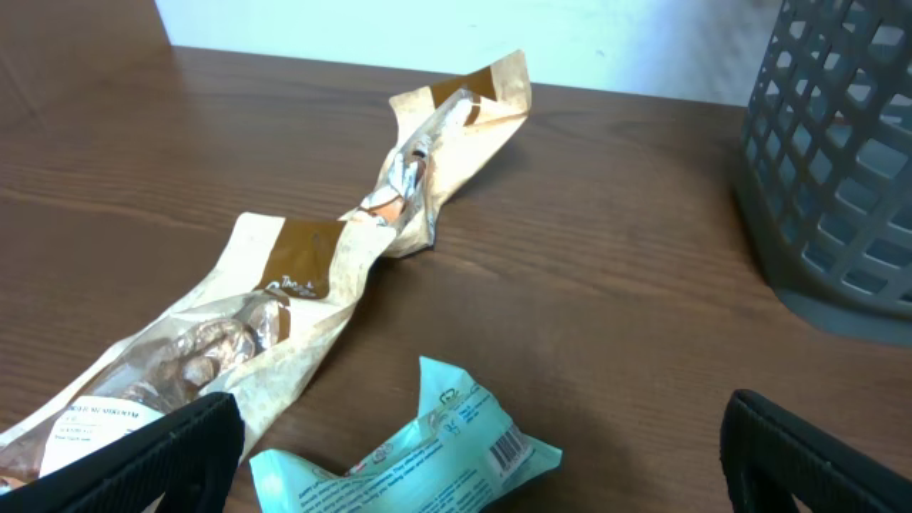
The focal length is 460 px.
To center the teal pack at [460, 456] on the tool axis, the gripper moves 0.2 cm to the right and 8.5 cm down.
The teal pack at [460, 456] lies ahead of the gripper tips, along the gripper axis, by 6.4 cm.
